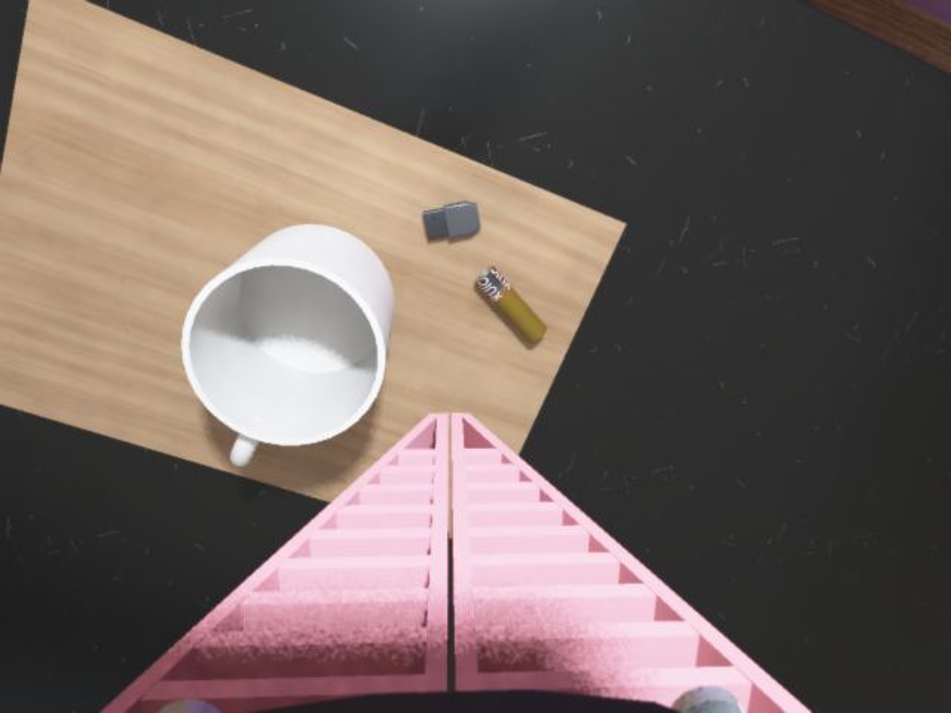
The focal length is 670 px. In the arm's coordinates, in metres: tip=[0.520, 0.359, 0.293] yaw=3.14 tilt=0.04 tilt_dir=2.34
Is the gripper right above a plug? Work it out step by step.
Plug: pixel (452, 220)
Spot straight below the gripper: (436, 227)
Error right in the picture ≈ 0.008 m
Error up in the picture ≈ 0.004 m
Picture right, in the arm's axes = (cos(yaw), sin(yaw)) = (cos(3.14), sin(3.14)) = (-1.000, 0.002)
Picture up, in the arm's axes = (-sin(yaw), cos(yaw)) = (-0.002, -1.000)
Move = error right × picture right + error up × picture up = 0.008 × (-1.000, 0.002) + 0.004 × (-0.002, -1.000) = (-0.008, -0.004) m
New position = tip + move = (0.520, 0.359) + (-0.008, -0.004) = (0.512, 0.355) m
Distance to move = √((-0.008)² + (-0.004)²) = 0.009 m
Lined up (within 0.02 m)? 0.009 < 0.02, so yes
